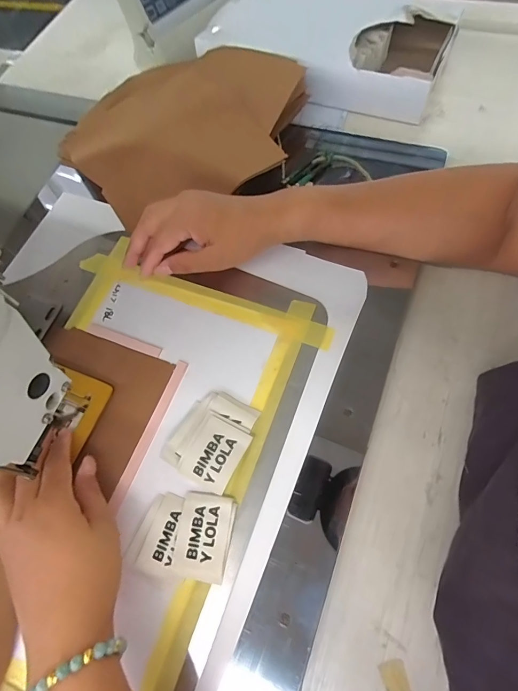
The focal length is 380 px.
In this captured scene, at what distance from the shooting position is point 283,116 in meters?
0.443

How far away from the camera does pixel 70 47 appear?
2.148 ft

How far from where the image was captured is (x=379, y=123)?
0.481m

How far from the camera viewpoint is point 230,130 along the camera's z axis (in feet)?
1.296

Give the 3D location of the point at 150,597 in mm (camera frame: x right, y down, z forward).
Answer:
(-82, 190, 285)

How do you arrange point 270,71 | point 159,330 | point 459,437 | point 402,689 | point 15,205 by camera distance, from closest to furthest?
point 402,689, point 459,437, point 159,330, point 270,71, point 15,205

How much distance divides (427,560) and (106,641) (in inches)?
9.18

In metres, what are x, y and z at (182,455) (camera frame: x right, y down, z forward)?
(-0.064, 0.093, 0.319)

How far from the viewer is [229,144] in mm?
391

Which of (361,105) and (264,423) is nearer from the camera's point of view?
(264,423)

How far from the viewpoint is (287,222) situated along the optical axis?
1.140 ft

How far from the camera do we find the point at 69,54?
2.135 ft

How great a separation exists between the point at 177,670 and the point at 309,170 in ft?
1.558

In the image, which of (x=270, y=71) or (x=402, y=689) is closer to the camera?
(x=402, y=689)

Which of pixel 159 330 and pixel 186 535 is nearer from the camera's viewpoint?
pixel 186 535

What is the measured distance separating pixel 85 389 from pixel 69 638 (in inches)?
7.53

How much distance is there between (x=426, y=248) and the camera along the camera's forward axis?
35.0cm

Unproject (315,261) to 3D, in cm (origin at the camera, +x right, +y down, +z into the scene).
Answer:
(5.8, -8.6, 38.8)

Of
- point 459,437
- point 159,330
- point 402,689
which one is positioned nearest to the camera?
point 402,689

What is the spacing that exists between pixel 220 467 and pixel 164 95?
0.413 meters

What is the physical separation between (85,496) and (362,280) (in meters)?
0.306

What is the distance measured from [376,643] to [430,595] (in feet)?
0.173

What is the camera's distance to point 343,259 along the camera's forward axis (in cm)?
38.6
